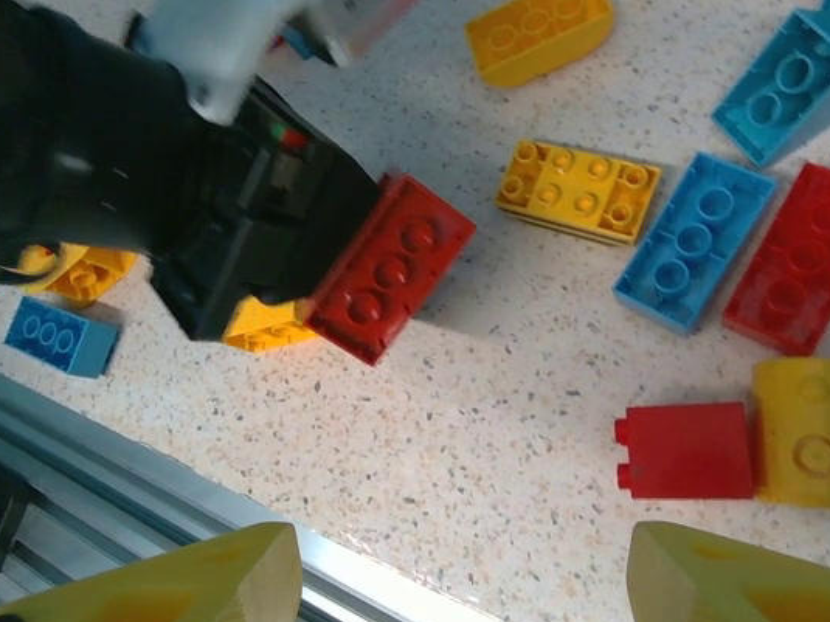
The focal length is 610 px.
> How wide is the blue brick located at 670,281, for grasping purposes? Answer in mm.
32 millimetres or so.
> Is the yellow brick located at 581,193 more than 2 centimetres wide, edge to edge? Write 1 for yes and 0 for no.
1
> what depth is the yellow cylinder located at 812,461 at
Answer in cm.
Maybe 18.8 centimetres.
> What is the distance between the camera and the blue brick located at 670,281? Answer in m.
The depth is 0.228 metres.
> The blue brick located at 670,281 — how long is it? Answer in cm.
Best guess, 6.5 centimetres.
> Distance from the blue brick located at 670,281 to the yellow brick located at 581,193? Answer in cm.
They're about 5.1 centimetres apart.
